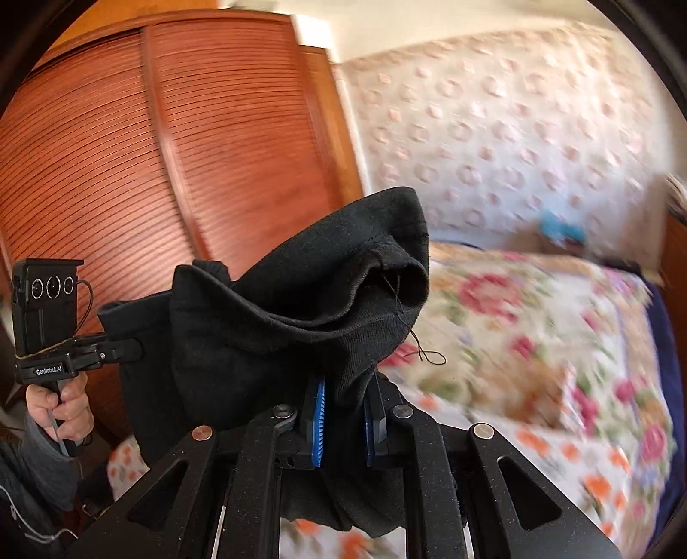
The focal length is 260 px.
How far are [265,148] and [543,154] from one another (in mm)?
1713

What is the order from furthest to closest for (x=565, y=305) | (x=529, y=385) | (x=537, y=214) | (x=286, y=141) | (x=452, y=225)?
(x=452, y=225) → (x=537, y=214) → (x=286, y=141) → (x=565, y=305) → (x=529, y=385)

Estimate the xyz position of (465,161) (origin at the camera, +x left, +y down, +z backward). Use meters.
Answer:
(-0.882, -0.943, -1.592)

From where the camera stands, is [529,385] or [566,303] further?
[566,303]

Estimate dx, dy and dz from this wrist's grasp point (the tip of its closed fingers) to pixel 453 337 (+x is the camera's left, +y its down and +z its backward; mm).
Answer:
(-370, 109, -702)

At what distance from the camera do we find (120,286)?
2.119 ft

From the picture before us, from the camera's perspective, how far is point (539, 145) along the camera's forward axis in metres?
1.197

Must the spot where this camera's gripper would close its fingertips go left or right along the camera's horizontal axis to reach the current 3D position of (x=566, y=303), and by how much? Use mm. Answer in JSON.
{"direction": "right", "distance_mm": 919}

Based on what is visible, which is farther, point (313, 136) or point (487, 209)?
point (487, 209)

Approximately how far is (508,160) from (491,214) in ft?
1.431

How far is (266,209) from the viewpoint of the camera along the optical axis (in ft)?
3.391

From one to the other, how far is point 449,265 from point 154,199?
4.405 ft

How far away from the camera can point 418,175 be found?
1.863m

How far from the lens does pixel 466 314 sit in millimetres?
925

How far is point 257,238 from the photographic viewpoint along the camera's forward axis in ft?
3.359

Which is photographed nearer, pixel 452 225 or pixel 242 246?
pixel 242 246

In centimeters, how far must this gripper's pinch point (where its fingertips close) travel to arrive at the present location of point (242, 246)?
95.6

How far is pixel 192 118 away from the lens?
2.263 ft

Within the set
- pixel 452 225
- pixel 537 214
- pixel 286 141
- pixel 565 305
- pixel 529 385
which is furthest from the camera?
pixel 452 225

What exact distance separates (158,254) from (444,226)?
75.51 inches

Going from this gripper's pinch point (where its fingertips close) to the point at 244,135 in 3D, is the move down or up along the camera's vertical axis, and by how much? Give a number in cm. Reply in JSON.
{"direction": "up", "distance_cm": 67.1}

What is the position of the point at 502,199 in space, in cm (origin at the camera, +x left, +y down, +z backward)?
(-114.2, -67.3, -157.3)

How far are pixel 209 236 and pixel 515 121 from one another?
6.279 feet

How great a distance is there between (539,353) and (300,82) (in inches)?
60.70

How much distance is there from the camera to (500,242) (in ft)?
5.689

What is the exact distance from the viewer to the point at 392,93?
159.4cm

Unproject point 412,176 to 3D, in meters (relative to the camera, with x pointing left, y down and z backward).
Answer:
(-0.548, -0.920, -1.892)
